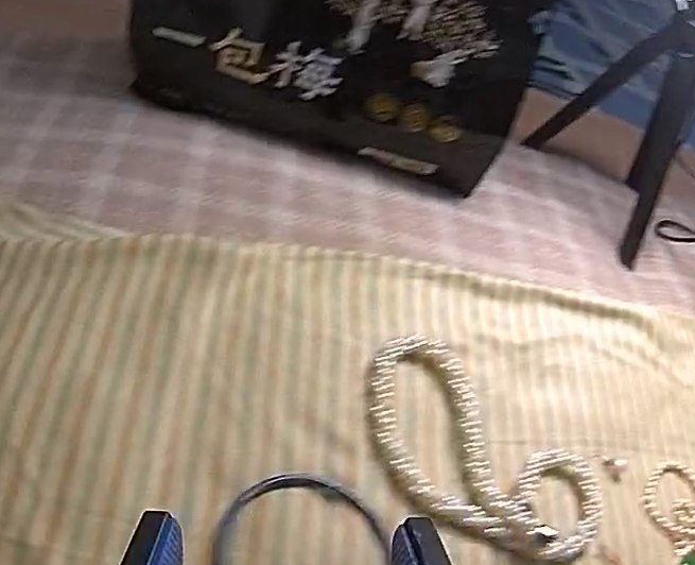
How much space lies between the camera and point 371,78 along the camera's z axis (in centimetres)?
37.0

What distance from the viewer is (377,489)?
0.840ft

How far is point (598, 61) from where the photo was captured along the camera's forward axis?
2.564 feet

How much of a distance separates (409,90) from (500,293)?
0.13 meters

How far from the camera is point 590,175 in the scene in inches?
19.78

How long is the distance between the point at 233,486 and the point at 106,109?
9.92 inches

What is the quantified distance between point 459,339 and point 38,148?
251 mm

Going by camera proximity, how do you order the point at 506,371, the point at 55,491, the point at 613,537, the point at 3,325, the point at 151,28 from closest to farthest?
the point at 55,491 < the point at 3,325 < the point at 613,537 < the point at 506,371 < the point at 151,28

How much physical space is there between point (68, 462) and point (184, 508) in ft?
0.15

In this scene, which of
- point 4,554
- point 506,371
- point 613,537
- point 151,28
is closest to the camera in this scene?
point 4,554

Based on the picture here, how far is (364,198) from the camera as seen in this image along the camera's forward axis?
38.2 cm

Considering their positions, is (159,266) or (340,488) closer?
(340,488)

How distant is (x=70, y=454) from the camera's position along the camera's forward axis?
22.2cm

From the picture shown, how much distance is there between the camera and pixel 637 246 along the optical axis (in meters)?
0.44

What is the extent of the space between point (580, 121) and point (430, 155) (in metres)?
0.25

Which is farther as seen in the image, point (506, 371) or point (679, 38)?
point (679, 38)

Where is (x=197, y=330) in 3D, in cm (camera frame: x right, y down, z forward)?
(-6.5, 2.1, 28.0)

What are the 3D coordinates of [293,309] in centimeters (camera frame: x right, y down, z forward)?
(-2.5, 1.2, 30.4)

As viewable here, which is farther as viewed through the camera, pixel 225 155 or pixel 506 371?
pixel 225 155

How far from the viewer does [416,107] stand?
1.233ft

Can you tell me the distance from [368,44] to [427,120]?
0.06 metres

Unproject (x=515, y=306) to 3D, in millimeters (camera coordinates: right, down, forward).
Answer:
(94, 12, 357)

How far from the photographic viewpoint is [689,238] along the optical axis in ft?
1.58
